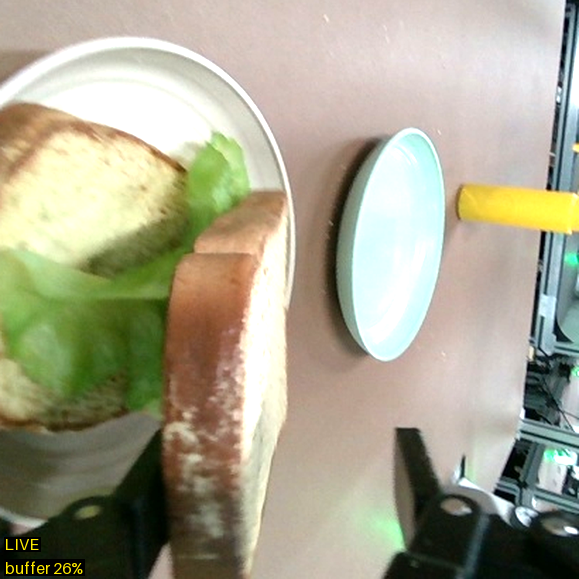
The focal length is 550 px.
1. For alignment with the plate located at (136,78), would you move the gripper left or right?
left
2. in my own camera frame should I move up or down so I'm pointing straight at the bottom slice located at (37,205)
up
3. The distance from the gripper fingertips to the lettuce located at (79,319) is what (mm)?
85mm
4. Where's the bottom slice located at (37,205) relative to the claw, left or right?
left
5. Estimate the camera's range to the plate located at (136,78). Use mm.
221mm
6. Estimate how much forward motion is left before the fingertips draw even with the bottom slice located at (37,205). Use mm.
7mm
